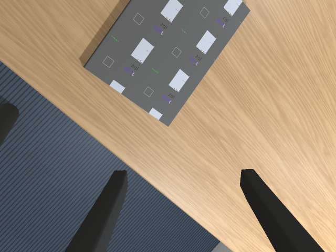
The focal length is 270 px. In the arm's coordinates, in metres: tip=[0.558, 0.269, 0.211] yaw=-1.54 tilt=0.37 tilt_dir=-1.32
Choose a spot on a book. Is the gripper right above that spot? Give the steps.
Book: pixel (164, 49)
Spot straight below the gripper: (111, 102)
Offset right in the image ~ 0.085 m
Offset up in the image ~ 0.077 m
Image right, in the arm's axes = (cos(yaw), sin(yaw)) = (cos(-1.54), sin(-1.54)) = (0.031, -1.000)
Image up, in the arm's axes = (-sin(yaw), cos(yaw)) = (1.000, 0.031)
Move = offset right * image right + offset up * image up = 0.085 * (0.031, -1.000) + 0.077 * (1.000, 0.031) = (0.080, -0.083) m
Target = tip + move = (0.558, 0.269) + (0.080, -0.083) = (0.638, 0.186) m
Length of the move = sqrt(0.080**2 + (-0.083)**2) = 0.115 m
Lined up (within 0.02 m)? 0.115 >= 0.02, so no
